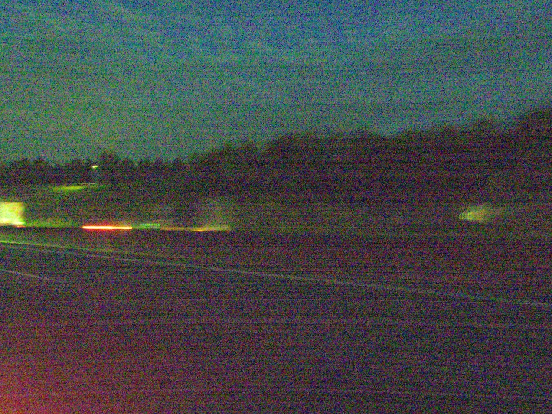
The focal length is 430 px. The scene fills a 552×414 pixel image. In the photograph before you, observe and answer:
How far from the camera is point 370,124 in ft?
159

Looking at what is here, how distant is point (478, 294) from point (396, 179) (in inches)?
1205

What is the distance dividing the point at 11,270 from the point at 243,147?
1784 inches

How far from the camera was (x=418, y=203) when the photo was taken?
36.0 m

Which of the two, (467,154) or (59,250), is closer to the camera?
(59,250)

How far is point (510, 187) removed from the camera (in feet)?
107

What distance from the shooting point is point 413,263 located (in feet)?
31.4

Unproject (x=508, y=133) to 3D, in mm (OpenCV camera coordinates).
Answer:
(20574, -6348, 39681)

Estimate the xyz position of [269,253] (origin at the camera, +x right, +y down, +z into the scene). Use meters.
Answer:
(-0.18, 1.27, 12.05)

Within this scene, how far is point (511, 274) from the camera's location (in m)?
8.37

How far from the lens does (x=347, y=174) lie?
40.5 m

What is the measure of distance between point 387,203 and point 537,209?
11033mm

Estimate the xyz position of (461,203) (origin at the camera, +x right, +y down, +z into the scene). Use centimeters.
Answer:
(1404, -25, 3375)

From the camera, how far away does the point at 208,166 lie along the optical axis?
183 ft

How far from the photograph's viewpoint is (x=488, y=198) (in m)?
32.9

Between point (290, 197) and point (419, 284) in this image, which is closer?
point (419, 284)

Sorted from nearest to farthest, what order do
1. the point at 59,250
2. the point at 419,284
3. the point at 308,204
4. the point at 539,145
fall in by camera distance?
1. the point at 419,284
2. the point at 59,250
3. the point at 539,145
4. the point at 308,204

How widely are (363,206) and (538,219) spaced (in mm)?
13561

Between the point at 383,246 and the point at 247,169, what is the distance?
42.4 metres

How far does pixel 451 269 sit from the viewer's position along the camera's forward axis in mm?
9078

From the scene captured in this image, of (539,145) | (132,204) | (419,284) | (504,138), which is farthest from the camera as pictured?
(132,204)

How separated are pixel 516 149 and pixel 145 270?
2949 centimetres

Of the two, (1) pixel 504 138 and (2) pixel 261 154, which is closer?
(1) pixel 504 138
